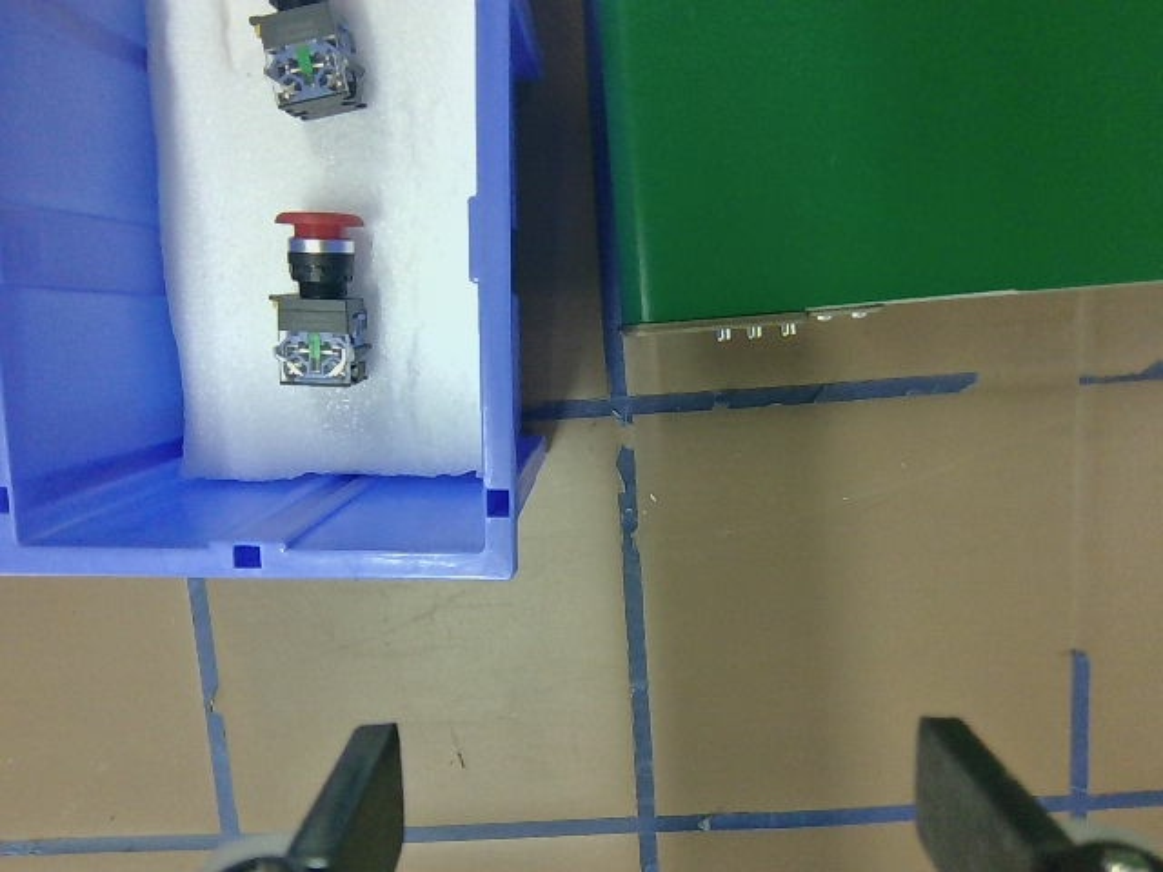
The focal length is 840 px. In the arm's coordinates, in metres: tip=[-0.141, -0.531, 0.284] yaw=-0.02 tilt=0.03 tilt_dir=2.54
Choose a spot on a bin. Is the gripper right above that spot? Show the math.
Bin: at (500, 271)
Where the gripper would land: (626, 492)
Error right in the image ≈ -0.045 m
Error up in the image ≈ 0.104 m
Image right, in the arm's axes = (cos(yaw), sin(yaw)) = (cos(-0.02), sin(-0.02)) = (1.000, -0.020)
Image up, in the arm's axes = (-sin(yaw), cos(yaw)) = (0.020, 1.000)
Move = error right × image right + error up × image up = -0.045 × (1.000, -0.020) + 0.104 × (0.020, 1.000) = (-0.043, 0.105) m
New position = tip + move = (-0.141, -0.531) + (-0.043, 0.105) = (-0.184, -0.426) m
Distance to move = √((-0.043)² + 0.105²) = 0.113 m
Lined up (within 0.02 m)? 0.113 ≥ 0.02, so no
